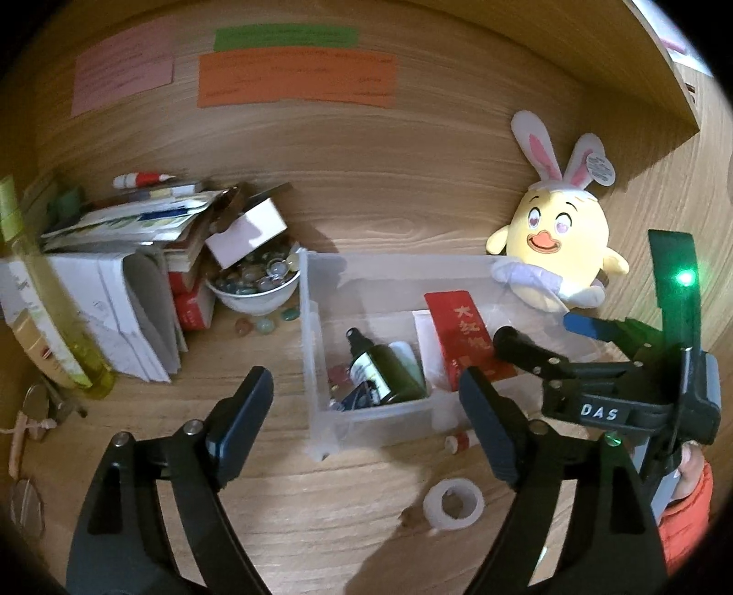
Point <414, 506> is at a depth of 159 millimeters.
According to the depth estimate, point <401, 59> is 221 millimeters from the camera.
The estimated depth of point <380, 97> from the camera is 249 millimeters.
